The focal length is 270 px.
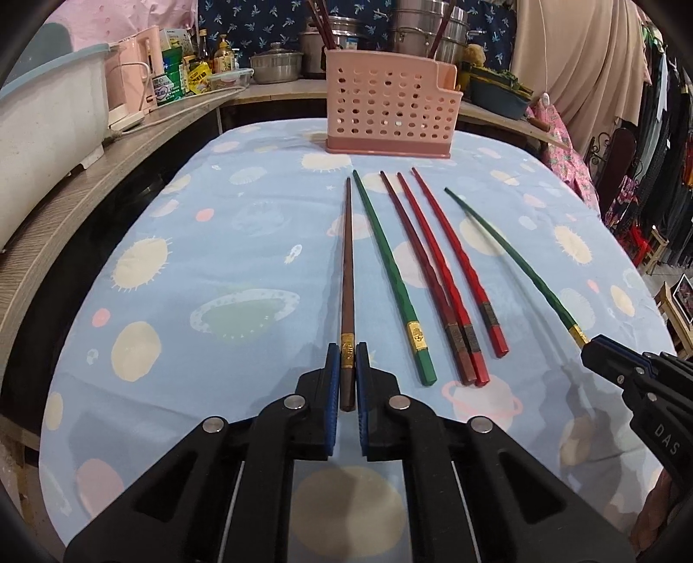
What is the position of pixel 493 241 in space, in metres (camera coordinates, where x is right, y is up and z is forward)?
(0.135, 0.037, 0.220)

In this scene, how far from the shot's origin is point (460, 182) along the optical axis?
292 millimetres

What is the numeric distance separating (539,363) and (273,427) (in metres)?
0.170

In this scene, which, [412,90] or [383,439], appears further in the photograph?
[412,90]

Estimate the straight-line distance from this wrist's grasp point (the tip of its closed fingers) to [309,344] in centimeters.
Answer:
2.9

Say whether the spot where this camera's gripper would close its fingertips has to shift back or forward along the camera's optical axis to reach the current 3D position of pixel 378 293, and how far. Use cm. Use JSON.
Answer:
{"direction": "forward", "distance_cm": 4.5}

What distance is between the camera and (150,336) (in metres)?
0.142

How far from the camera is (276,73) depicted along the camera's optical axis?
2.160 feet

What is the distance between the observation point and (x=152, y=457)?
92 mm

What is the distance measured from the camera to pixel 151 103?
427 mm

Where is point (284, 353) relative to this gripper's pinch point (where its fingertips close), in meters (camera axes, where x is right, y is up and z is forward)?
(-0.036, -0.006, 0.015)

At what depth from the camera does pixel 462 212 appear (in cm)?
24.6

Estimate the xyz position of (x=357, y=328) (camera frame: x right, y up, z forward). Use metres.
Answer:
(0.006, -0.028, 0.158)

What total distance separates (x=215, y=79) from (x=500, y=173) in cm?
79.9

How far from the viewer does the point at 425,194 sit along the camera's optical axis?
0.262 m

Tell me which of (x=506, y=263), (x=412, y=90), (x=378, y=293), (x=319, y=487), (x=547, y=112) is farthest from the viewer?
(x=547, y=112)

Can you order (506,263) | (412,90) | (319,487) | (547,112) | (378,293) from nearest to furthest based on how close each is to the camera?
1. (319,487)
2. (378,293)
3. (506,263)
4. (412,90)
5. (547,112)

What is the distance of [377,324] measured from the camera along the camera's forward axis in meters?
0.160

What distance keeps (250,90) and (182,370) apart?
79.5 cm

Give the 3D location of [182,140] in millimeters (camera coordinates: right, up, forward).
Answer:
(-371, 315, 451)

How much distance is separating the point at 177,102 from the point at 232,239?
58.7 cm

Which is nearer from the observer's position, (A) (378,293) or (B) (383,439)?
(B) (383,439)

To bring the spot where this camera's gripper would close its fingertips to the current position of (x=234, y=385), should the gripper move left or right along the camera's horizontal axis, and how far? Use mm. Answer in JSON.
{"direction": "left", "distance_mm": 62}

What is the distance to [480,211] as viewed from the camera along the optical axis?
251 mm

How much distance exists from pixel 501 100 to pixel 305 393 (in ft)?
3.135

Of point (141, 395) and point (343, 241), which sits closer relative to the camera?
point (141, 395)

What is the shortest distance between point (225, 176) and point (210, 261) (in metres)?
0.154
